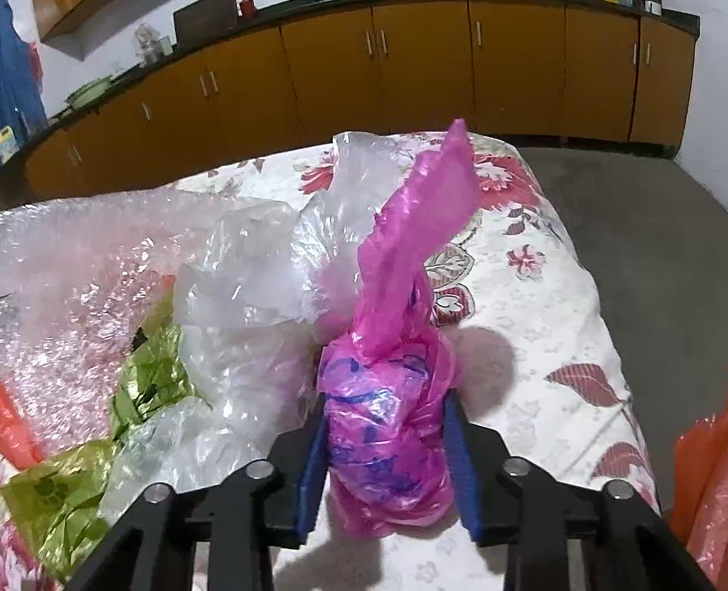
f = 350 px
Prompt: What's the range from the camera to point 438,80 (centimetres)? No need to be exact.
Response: 125

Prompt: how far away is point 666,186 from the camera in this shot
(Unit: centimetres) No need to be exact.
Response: 108

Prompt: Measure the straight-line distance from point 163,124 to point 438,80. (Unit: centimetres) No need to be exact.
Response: 132

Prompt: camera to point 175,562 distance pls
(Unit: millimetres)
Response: 49

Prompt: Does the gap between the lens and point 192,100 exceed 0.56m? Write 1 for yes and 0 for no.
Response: 1

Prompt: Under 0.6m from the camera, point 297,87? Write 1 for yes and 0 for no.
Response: 0

